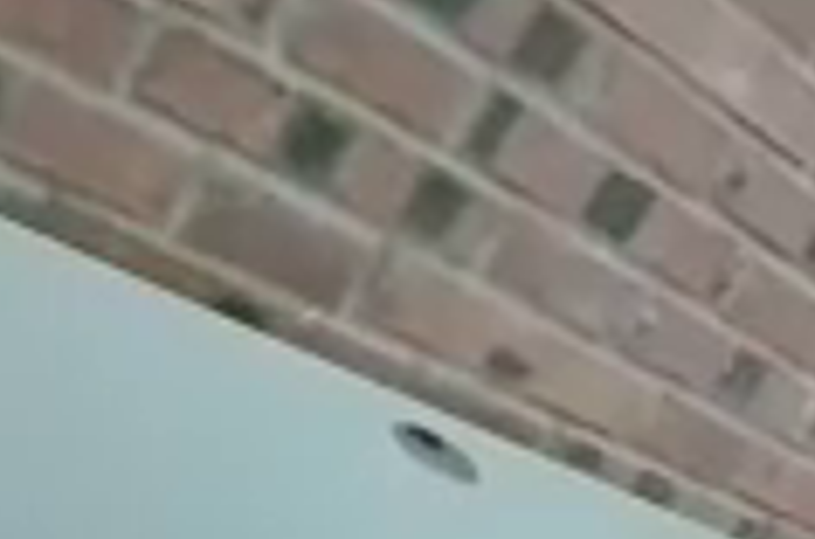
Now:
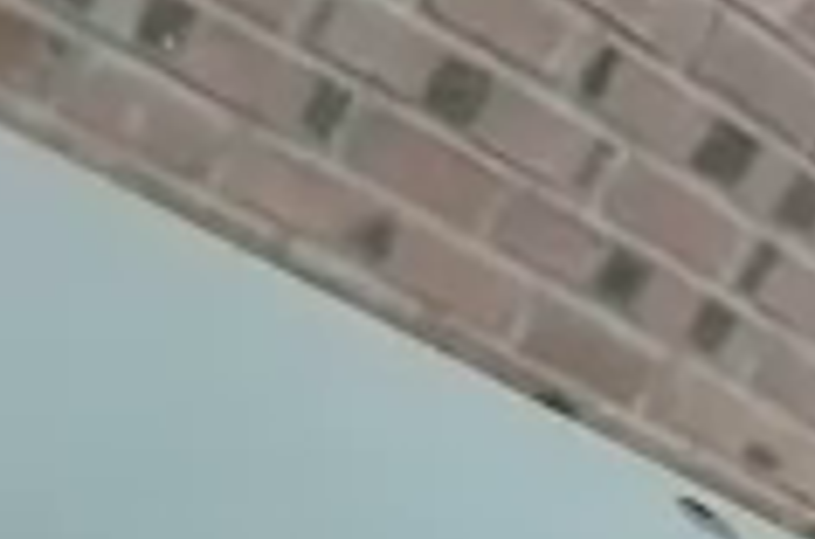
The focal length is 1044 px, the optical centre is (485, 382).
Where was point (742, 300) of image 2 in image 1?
[475, 171]
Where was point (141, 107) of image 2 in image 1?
out of view
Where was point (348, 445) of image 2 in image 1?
out of view
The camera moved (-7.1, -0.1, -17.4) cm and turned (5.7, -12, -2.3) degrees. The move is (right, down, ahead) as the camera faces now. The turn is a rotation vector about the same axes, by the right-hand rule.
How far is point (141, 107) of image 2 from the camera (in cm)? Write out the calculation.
In image 1: out of view, so can't triangulate
Depth by eye ≈ 68.0 cm
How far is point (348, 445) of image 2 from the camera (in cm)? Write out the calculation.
In image 1: out of view, so can't triangulate
Depth by eye ≈ 54.9 cm
